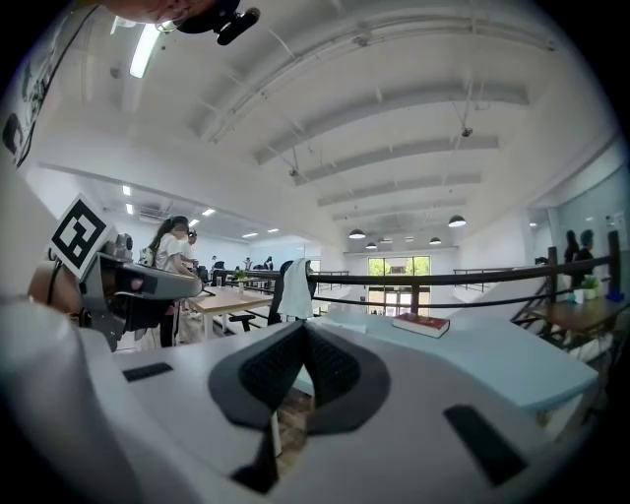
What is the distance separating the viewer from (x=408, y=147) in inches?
105.54

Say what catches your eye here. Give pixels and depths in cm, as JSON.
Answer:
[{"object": "red book", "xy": [422, 325], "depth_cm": 58.1}]

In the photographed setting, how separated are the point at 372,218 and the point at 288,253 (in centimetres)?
385.7

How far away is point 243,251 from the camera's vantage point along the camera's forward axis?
6.197m

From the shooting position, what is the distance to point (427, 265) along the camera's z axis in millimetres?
5070

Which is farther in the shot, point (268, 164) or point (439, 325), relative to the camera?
point (268, 164)

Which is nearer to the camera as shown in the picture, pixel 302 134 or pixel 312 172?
pixel 302 134

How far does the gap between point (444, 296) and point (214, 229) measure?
9393 millimetres

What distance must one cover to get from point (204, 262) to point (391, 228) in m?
7.912

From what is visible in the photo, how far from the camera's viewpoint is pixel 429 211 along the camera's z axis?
15.352 feet

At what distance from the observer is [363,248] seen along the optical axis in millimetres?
6467

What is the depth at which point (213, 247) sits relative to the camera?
17.338ft

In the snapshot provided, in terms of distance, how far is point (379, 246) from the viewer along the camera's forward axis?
6171 millimetres

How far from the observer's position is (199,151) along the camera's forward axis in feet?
6.861

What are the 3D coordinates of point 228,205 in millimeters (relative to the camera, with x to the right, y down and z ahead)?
(-1613, -927, 2708)

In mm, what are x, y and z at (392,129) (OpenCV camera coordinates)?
(1692, -2492, 2296)

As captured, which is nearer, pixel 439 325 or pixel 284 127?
pixel 439 325

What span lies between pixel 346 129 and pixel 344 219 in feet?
12.362
